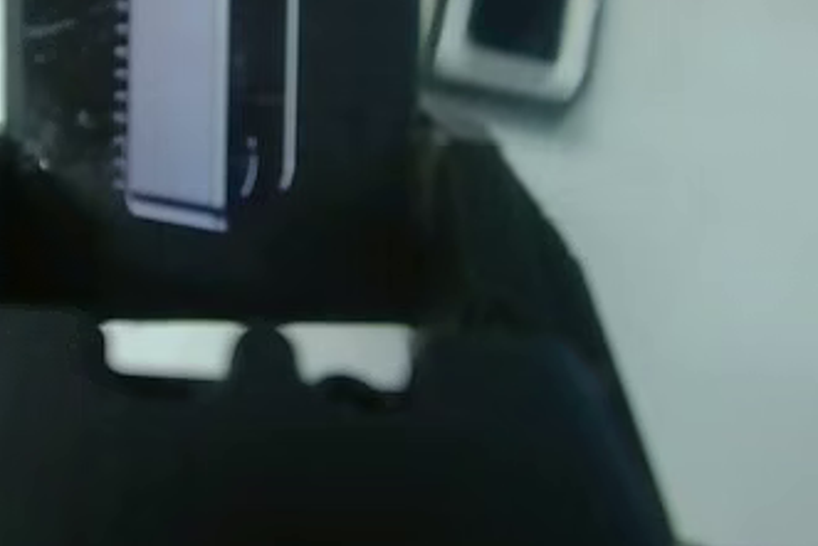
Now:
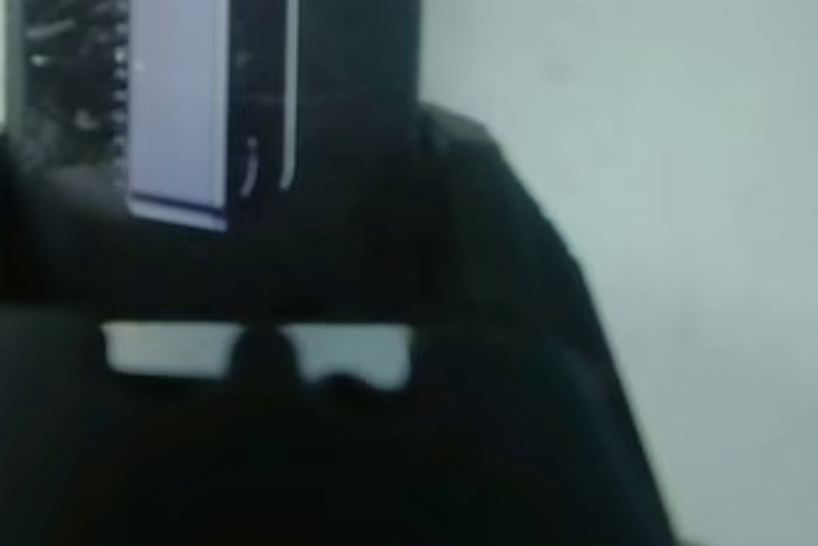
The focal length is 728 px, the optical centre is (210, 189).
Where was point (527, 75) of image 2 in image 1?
[722, 96]
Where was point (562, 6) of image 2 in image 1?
[750, 52]
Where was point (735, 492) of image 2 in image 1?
out of view
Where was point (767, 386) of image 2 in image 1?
out of view
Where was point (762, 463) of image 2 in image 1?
out of view
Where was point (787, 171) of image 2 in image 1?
out of view
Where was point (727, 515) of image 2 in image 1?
out of view
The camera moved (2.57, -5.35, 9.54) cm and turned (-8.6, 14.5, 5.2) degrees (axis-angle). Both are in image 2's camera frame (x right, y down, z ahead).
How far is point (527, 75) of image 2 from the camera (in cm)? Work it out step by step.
Same point in image 1: (722, 96)
Lens distortion: small
With the camera's turn undone = (722, 96) rotated by (8.6, -14.5, -5.2) degrees = (482, -33)
Shift in y = -33 - 75 = -108 px
Pixels from centre = -33 - 189 = -222 px
Depth = (focal length × move down - pixels from centre × move ahead) / shift = (728 × (-5.35) - (-222) × 9.54) / (-108) = (-3894.8 - (-2117.88)) / (-108) = -1776.92 / (-108) = 16.5 cm
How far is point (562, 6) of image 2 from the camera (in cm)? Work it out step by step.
Same point in image 1: (750, 52)
Lens distortion: small
With the camera's turn undone = (750, 52) rotated by (8.6, -14.5, -5.2) degrees = (503, -75)
Shift in y = -75 - 6 = -81 px
Pixels from centre = -75 - 189 = -264 px
Depth = (focal length × move down - pixels from centre × move ahead) / shift = (728 × (-5.35) - (-264) × 9.54) / (-81) = (-3894.8 - (-2518.56)) / (-81) = -1376.24 / (-81) = 17.0 cm
